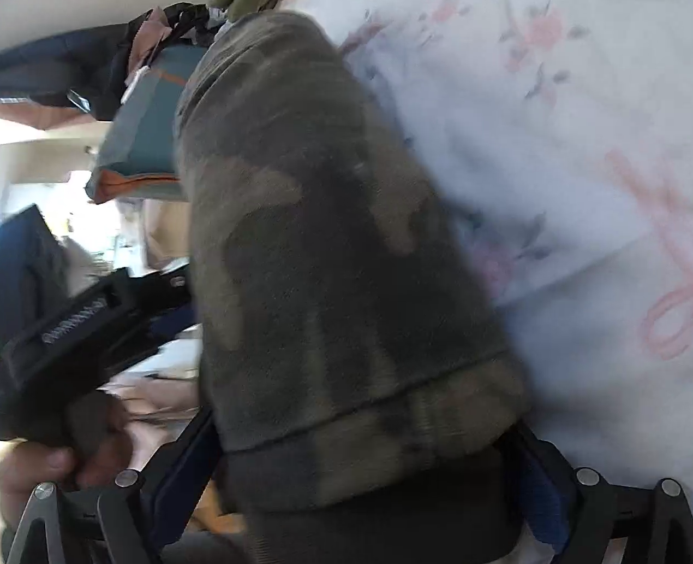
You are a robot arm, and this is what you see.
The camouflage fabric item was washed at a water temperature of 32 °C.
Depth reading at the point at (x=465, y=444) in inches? 2.6 inches
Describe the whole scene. A close, slightly blurry view shows a folded or rolled piece of camouflage fabric between the dark fingers of a gripper, next to white cloth printed with pink flowers. On the left, a hand is near another black device, with a grey-green item with orange trim and dark fabric behind it. The background on the left is bright and cluttered.
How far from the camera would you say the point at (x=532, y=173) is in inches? 3.4 inches
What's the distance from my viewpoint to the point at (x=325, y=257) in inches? 3.2 inches
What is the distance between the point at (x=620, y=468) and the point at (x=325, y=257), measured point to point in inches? 3.8 inches
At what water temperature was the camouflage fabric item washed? 32 °C
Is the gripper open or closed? Open, around the fabric
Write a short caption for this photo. A camouflage-patterned piece of folded fabric sits between gripper fingers beside a white floral sheet.
